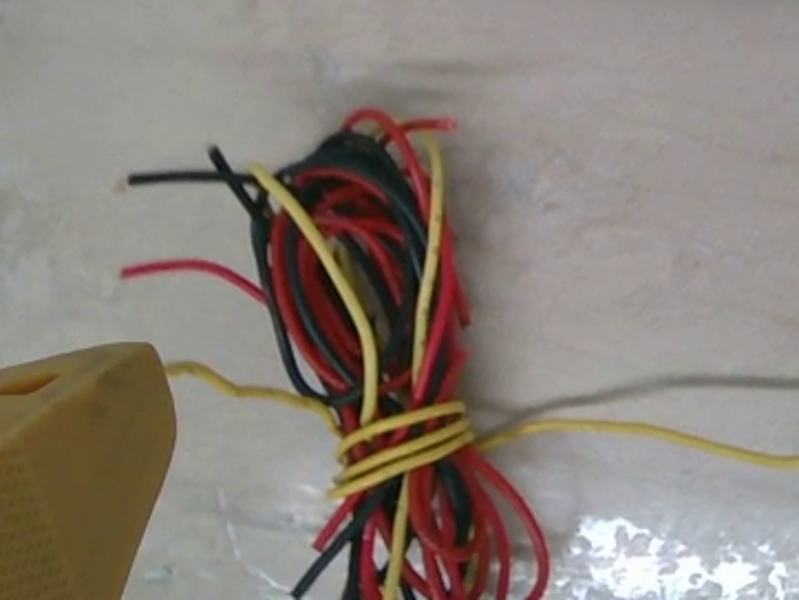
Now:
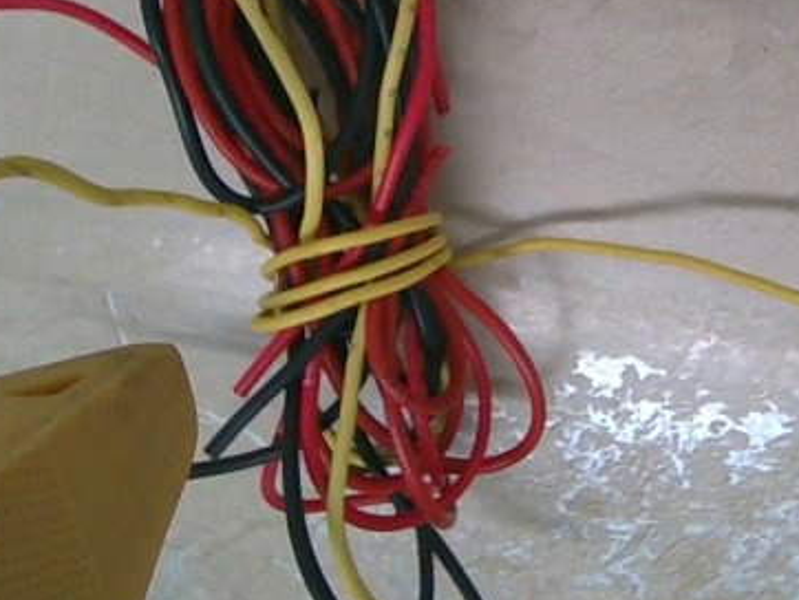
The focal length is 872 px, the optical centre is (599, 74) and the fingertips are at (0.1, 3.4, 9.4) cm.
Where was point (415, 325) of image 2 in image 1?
[446, 492]
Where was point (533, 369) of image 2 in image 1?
[538, 529]
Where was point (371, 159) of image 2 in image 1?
[411, 362]
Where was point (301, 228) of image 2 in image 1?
[361, 416]
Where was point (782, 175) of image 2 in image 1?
[720, 358]
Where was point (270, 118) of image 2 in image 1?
[340, 335]
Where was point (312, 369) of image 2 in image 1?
[369, 527]
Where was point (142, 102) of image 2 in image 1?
[250, 334]
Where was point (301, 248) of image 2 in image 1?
[361, 431]
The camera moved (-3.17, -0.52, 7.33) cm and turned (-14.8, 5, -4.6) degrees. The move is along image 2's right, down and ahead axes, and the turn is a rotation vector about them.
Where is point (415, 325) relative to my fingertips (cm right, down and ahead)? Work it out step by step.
Same point in image 1: (446, 492)
Lens distortion: small
With the camera's turn undone = (446, 492) rotated by (14.8, -5, 4.6) degrees = (359, 231)
Disparity in y = 231 - 325 = -94 px
Pixels from centre = 231 - 74 = 157 px
Depth = (focal length * move down - pixels from centre * move ahead) / disparity = (872 * (-0.52) - 157 * 7.33) / (-94) = (-453.44 - 1150.81) / (-94) = -1604.25 / (-94) = 17.1 cm
Right of the camera = (x - centre x) * depth / focal length = (415 - 599) * 17.1 / 872 = -3.6 cm
Down from the camera = (y - centre y) * depth / focal length = (325 - 74) * 17.1 / 872 = 4.9 cm
Offset = (right, down, depth) - fingertips = (-3.6, 4.9, 17.1) - (0.1, 3.4, 9.4) = (-3.7, 1.5, 7.7) cm
Between the fingers? no
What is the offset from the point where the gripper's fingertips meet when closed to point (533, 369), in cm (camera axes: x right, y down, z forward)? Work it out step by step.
Same point in image 1: (538, 529)
Lens distortion: small
With the camera's turn undone = (538, 529) rotated by (14.8, -5, 4.6) degrees = (445, 266)
Disparity in y = 266 - 369 = -103 px
Pixels from centre = 266 - 74 = 192 px
Depth = (focal length * move down - pixels from centre * move ahead) / disparity = (872 * (-0.52) - 192 * 7.33) / (-103) = (-453.44 - 1407.36) / (-103) = -1860.8 / (-103) = 18.1 cm
Right of the camera = (x - centre x) * depth / focal length = (533 - 599) * 18.1 / 872 = -1.4 cm
Down from the camera = (y - centre y) * depth / focal length = (369 - 74) * 18.1 / 872 = 6.1 cm
Offset = (right, down, depth) - fingertips = (-1.4, 6.1, 18.1) - (0.1, 3.4, 9.4) = (-1.5, 2.7, 8.7) cm
Between the fingers? no
